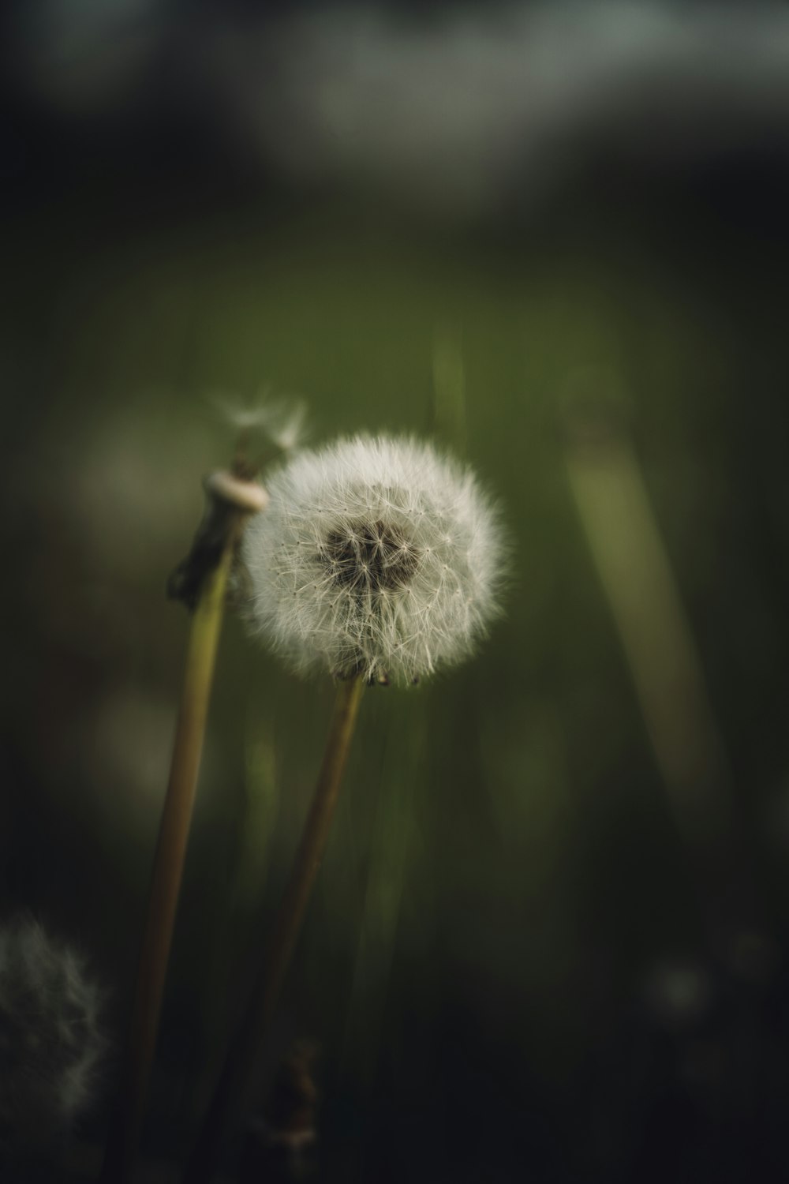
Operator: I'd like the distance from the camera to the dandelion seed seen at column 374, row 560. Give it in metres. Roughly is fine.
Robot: 0.14m.
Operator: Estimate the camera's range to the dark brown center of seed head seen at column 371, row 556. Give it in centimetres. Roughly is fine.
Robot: 14cm.
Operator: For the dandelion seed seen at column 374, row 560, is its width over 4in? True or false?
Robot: False.
